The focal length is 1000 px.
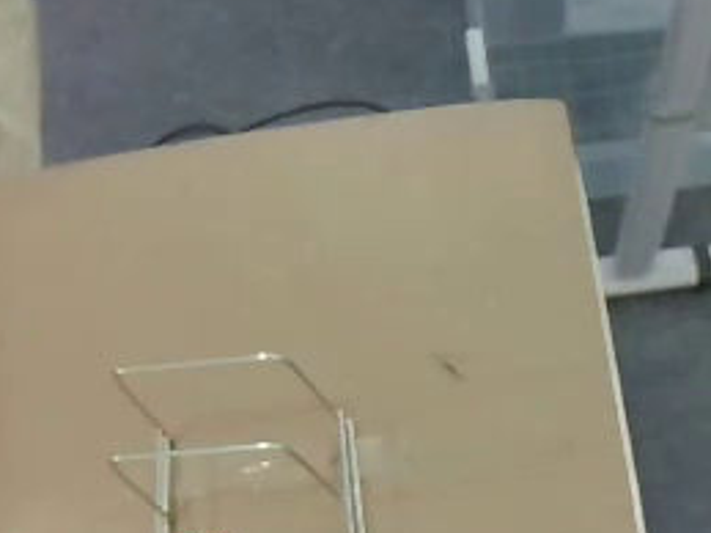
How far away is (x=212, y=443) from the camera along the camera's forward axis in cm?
47.4

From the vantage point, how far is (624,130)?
162.7 centimetres

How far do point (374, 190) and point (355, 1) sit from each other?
1.386 metres

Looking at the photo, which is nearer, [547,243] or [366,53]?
[547,243]

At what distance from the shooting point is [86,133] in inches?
68.60

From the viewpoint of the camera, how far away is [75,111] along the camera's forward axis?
1.774 meters

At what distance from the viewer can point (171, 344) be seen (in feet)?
1.653

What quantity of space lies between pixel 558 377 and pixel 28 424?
10.54 inches

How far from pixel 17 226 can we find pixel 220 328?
0.475 ft

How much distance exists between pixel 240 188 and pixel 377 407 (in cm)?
15.3

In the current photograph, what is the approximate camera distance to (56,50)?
1862mm

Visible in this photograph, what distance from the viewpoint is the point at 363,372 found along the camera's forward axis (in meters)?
0.485

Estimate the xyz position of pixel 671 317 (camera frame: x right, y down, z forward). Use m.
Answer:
(0.522, 0.083, 1.595)

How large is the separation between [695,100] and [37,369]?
81.0cm

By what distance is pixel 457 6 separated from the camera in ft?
5.968

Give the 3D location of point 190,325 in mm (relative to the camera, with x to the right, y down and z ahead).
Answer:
(-85, 29, 508)

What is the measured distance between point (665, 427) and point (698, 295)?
25.1 cm

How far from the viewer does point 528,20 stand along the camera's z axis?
1.758 meters

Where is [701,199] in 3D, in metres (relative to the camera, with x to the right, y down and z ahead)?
(0.615, -0.126, 1.708)
